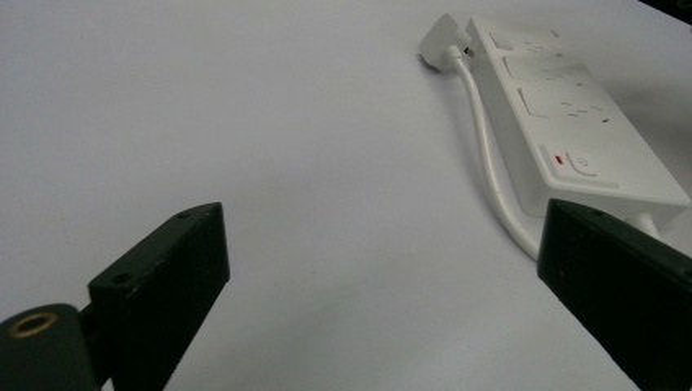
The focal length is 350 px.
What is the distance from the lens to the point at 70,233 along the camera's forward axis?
0.484 feet

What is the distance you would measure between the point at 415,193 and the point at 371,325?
79 mm

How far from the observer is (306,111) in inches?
8.89

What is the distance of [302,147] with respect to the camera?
20.3 centimetres

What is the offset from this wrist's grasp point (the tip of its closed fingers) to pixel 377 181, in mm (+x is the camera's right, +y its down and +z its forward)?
(8, -14, 82)

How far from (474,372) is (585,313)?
0.226 feet

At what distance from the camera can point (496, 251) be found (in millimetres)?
175

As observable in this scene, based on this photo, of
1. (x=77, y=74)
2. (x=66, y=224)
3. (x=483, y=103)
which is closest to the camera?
(x=66, y=224)

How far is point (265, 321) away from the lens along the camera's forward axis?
13.6 cm

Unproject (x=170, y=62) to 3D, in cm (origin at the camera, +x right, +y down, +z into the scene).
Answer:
(-11.9, -9.0, 23.9)

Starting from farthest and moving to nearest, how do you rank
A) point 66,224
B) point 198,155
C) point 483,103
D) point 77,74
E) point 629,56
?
point 629,56 > point 483,103 > point 77,74 > point 198,155 > point 66,224

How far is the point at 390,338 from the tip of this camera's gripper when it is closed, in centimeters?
5.7

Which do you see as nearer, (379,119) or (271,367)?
(271,367)

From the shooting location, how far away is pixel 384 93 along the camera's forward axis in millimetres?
254

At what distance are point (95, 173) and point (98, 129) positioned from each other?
0.034 metres

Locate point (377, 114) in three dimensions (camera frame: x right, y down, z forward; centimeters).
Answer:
(2.2, -5.3, 23.6)

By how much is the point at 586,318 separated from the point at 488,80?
8.50 inches

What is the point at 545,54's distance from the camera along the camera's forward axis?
282mm

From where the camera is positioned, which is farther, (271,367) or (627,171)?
(627,171)

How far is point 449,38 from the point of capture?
10.58 inches

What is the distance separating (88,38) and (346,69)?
0.600 ft

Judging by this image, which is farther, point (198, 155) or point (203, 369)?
point (198, 155)

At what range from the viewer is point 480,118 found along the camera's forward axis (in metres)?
0.222

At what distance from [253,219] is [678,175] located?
28.3 centimetres

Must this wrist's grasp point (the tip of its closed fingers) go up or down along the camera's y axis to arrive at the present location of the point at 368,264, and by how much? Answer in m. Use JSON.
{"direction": "down", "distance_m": 0.025}

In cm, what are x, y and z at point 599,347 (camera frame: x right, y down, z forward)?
(10.8, 6.5, 14.8)

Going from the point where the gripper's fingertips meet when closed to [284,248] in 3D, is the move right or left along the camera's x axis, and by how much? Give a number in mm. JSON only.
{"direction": "left", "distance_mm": 37}
